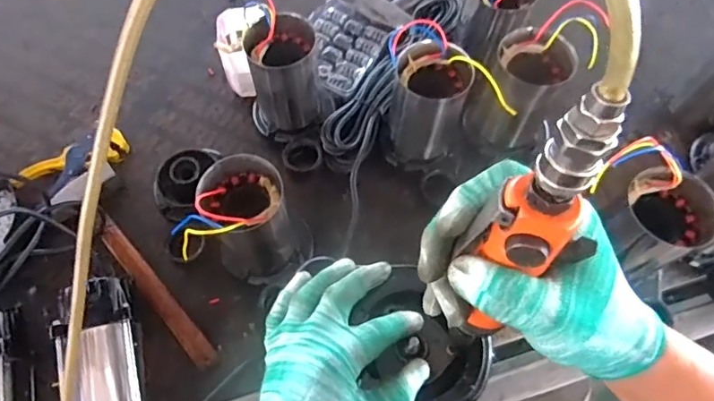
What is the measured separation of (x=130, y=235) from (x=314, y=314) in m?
0.41

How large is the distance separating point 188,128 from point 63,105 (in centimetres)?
20.7

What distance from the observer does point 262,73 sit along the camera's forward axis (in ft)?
2.04

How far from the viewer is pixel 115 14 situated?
826 mm

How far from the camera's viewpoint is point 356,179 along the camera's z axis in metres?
0.67

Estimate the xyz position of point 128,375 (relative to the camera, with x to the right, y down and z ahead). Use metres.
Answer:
(-0.253, 0.194, 0.539)

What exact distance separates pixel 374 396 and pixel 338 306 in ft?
0.23

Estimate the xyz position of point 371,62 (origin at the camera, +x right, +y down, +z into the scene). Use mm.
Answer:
(21, -212, 772)

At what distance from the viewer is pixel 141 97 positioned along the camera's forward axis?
0.78 m

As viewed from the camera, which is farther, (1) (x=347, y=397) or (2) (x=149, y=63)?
(2) (x=149, y=63)

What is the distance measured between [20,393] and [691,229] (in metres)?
0.76

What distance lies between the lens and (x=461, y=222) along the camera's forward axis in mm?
274

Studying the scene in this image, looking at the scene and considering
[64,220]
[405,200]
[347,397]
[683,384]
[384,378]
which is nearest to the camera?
[683,384]

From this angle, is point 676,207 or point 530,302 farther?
point 676,207

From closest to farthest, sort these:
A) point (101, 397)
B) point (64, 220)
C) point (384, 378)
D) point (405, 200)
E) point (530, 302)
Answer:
point (530, 302)
point (384, 378)
point (101, 397)
point (64, 220)
point (405, 200)

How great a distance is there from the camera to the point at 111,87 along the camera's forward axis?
25.4 centimetres

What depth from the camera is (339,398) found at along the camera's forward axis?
1.140 feet

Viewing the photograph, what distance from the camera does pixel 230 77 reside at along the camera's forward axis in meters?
0.73

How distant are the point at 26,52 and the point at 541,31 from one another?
79.5 cm

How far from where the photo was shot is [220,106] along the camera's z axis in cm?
77.2

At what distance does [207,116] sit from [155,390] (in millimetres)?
400

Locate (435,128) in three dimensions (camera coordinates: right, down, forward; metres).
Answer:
(0.102, -0.094, 0.663)

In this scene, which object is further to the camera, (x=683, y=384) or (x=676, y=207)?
(x=676, y=207)
